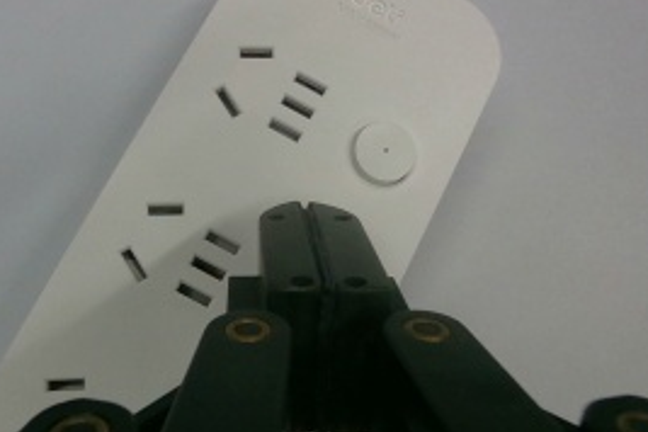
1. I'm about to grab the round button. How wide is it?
Looks like 1.5 cm.
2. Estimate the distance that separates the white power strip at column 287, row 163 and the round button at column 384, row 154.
I'd say 2.2 cm.
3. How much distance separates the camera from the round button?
Its depth is about 12.1 cm.
